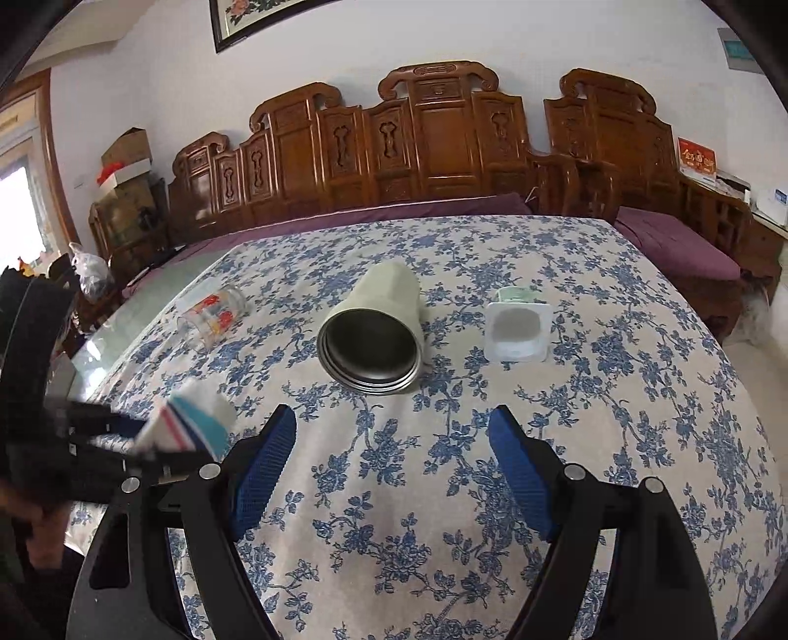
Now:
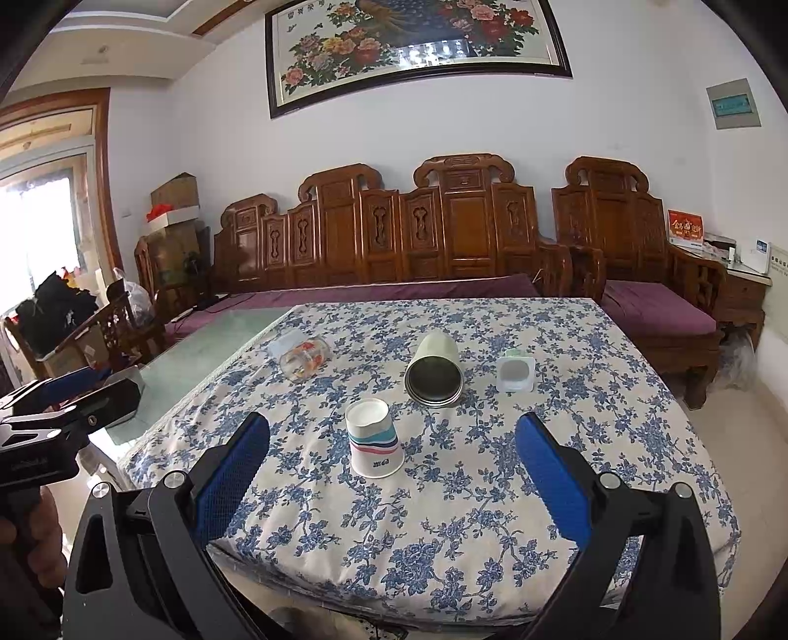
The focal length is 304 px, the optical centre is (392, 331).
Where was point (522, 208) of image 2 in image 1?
[510, 120]
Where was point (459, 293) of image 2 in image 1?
[436, 214]
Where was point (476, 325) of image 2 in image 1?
[453, 250]
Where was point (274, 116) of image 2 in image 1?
[219, 50]
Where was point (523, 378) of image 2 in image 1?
[531, 338]
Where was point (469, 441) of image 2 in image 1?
[431, 469]
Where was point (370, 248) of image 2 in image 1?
[331, 173]
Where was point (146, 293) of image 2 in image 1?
[102, 260]
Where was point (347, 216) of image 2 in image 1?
[304, 141]
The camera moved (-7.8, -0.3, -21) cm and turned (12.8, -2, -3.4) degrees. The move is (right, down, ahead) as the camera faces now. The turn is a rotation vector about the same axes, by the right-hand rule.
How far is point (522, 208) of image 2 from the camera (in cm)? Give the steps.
In image 1: (510, 120)
Lens distortion: too large to triangulate
Depth by eye ≈ 133.8 cm
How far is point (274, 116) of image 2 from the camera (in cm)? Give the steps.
In image 1: (219, 50)
Lens distortion: too large to triangulate
Depth by eye ≈ 148.4 cm
